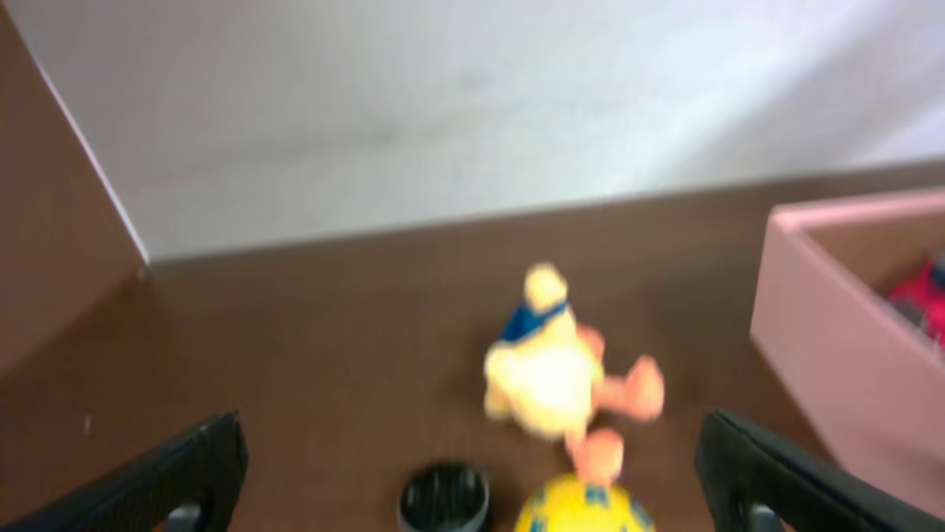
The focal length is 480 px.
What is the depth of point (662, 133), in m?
0.58
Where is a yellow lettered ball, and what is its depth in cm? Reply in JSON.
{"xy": [572, 507], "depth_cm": 22.2}
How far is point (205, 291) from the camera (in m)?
0.59
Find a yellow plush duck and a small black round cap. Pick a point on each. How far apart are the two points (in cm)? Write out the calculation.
Yellow plush duck: at (550, 386), depth ≈ 29.2 cm
Small black round cap: at (445, 497), depth ≈ 26.7 cm
Gap in the image plane ≈ 8.4 cm
Depth gap = 29.2 − 26.7 = 2.5 cm
Total distance = √(gap in the image plane² + depth gap²) = √(8.4² + 2.5²) = 8.8 cm
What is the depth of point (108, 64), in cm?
57.5
